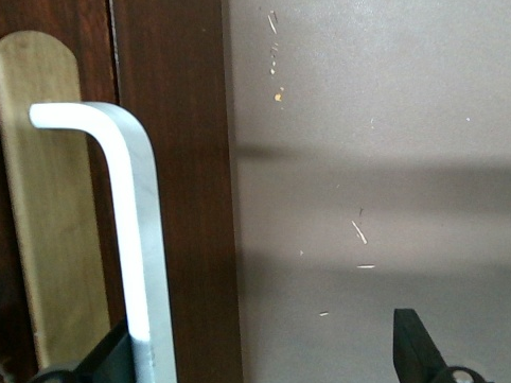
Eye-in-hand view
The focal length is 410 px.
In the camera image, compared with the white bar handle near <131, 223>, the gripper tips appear lower.
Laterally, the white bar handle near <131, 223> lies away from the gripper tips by 1.5in to the left.
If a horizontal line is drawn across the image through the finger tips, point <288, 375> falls below it.
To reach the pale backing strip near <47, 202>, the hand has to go left.
